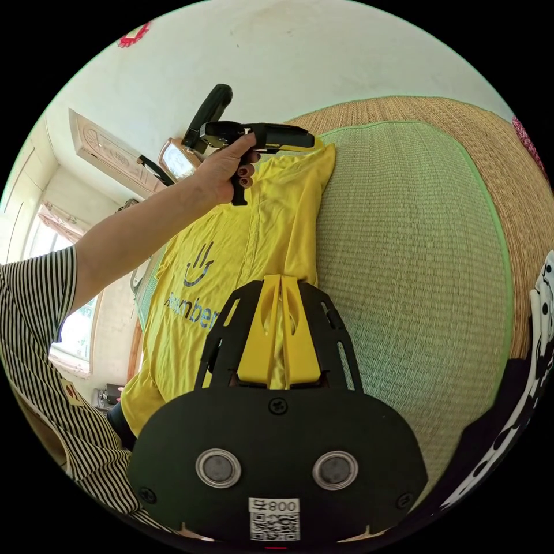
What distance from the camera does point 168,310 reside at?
0.35 metres

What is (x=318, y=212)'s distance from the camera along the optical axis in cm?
19.8

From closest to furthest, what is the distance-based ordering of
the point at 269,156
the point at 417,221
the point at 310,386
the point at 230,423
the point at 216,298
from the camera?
the point at 230,423 < the point at 310,386 < the point at 417,221 < the point at 216,298 < the point at 269,156

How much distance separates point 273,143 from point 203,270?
10.38 inches

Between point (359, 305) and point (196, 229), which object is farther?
point (196, 229)

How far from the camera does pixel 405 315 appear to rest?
0.11 metres

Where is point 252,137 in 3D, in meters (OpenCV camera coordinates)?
(-0.035, -0.183, 0.158)

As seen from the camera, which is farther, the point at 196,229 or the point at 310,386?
the point at 196,229

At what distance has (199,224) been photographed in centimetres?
45.6

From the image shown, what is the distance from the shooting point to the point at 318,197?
199 millimetres

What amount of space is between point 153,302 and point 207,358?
57.5cm

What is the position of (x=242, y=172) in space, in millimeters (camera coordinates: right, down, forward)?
(-52, -152, 195)

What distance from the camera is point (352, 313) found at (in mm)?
139

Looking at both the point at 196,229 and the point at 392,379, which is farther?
the point at 196,229

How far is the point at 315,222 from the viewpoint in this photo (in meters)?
0.19

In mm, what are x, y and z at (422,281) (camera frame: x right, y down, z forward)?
(122, 1, 107)

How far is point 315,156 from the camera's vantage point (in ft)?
0.78

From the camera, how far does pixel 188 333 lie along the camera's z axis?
25.6 cm

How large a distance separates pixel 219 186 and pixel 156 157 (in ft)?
3.79

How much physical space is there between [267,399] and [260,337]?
0.03m

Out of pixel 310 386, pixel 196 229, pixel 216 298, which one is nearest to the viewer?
pixel 310 386

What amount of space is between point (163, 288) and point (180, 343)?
281 mm

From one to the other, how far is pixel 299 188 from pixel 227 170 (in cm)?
11.2
